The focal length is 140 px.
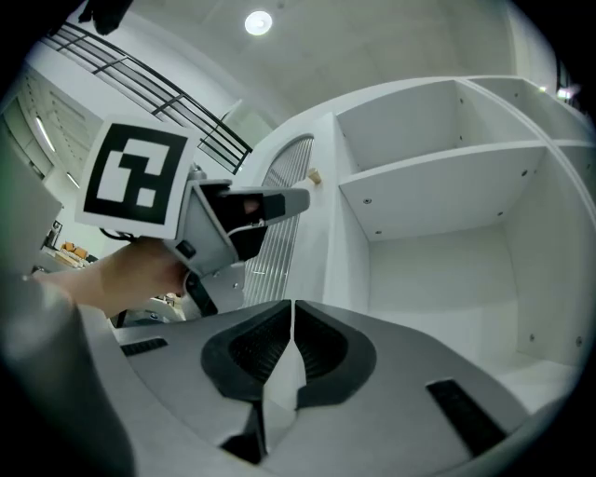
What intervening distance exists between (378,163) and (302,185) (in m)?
0.411

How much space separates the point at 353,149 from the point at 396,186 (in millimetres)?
336

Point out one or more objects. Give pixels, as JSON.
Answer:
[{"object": "door", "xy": [284, 223]}]

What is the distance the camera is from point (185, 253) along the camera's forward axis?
0.223 feet

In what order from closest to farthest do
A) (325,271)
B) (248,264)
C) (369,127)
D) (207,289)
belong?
1. (207,289)
2. (325,271)
3. (248,264)
4. (369,127)

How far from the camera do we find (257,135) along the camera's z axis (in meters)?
3.093

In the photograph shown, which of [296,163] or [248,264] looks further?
[296,163]

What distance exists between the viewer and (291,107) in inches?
123.37

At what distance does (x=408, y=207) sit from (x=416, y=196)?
0.033 metres

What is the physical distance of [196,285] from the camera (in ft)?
0.322

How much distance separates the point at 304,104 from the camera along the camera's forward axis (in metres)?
2.986

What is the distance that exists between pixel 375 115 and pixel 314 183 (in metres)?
0.355

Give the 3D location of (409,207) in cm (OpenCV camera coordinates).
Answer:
(21.7, -5.3, 22.3)

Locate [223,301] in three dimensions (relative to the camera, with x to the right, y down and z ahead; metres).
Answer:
(-0.060, 0.056, 0.105)

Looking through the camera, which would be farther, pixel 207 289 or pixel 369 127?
pixel 369 127

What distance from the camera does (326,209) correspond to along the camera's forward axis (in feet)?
0.643

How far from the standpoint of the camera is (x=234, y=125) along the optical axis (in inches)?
107.11

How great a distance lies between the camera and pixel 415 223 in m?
0.257
